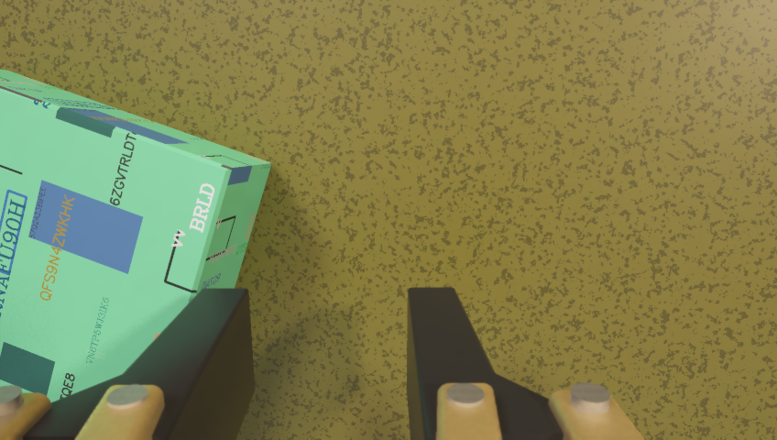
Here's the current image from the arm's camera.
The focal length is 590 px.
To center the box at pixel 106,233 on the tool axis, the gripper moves forty-eight millimetres to the left and seventeen millimetres up.
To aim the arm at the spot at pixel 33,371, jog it sixty-eight millimetres to the left and fifteen millimetres down.
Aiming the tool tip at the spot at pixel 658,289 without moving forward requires seventy-five millimetres to the right and one millimetre up.
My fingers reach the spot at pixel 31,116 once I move sixty-three millimetres to the left, forty-one millimetres up and twenty-two millimetres forward.
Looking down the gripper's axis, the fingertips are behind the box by sixteen millimetres.
